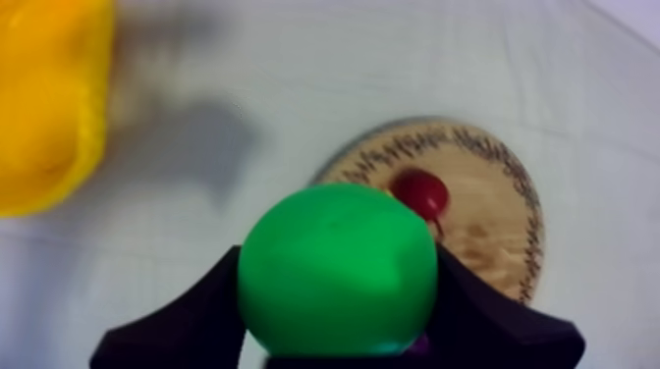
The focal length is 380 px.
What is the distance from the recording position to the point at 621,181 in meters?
0.466

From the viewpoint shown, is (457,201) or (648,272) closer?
(457,201)

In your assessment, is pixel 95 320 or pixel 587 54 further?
pixel 587 54

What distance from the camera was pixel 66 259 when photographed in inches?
12.93

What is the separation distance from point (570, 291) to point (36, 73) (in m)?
0.722

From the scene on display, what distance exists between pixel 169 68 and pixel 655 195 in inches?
30.26

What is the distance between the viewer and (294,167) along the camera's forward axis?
1.224 feet

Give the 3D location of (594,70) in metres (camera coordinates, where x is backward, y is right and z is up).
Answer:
(-0.450, 0.400, 0.177)

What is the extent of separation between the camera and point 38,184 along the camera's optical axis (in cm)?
29.9

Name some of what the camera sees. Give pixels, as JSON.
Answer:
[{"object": "green toy pear", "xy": [336, 245]}]

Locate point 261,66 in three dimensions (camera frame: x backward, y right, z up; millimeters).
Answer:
(-361, -67, 120)

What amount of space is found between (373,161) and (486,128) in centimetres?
15.4

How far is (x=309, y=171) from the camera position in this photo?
376 millimetres

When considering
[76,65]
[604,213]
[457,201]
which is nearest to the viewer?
[76,65]

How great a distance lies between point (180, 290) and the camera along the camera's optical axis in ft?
1.168

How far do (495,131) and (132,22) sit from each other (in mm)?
424

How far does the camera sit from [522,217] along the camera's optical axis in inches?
16.19

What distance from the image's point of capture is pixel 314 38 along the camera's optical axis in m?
0.370
